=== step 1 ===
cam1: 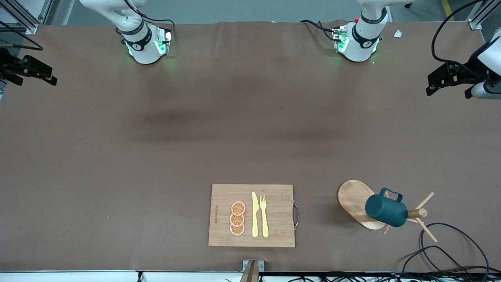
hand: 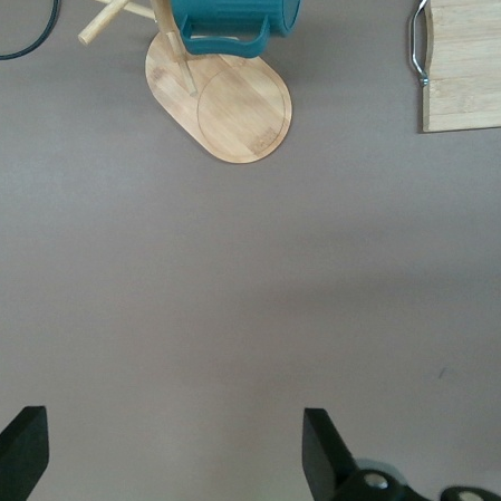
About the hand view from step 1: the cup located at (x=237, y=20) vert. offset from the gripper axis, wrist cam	Up: 257 millimeters.
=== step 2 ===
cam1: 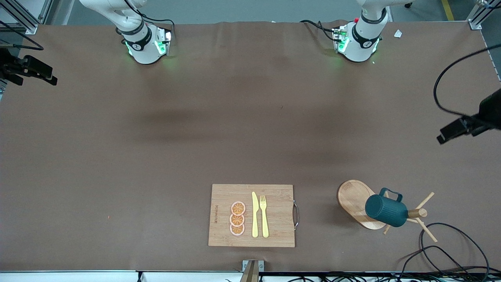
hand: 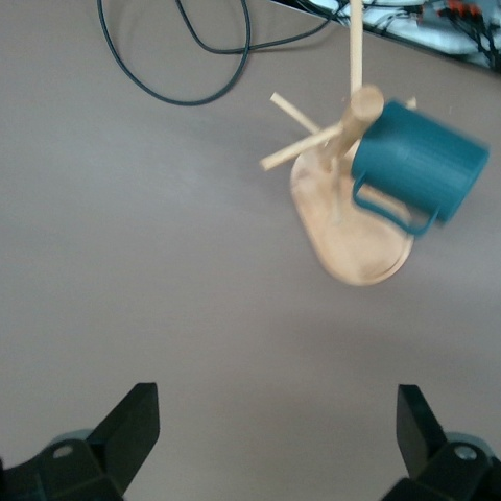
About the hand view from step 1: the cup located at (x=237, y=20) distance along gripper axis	225 millimeters.
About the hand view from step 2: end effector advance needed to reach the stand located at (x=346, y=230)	416 millimeters.
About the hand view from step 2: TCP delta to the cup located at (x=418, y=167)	Right: 104 millimeters, up: 118 millimeters, forward: 174 millimeters.
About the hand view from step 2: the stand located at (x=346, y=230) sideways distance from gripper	Right: 70 millimeters.
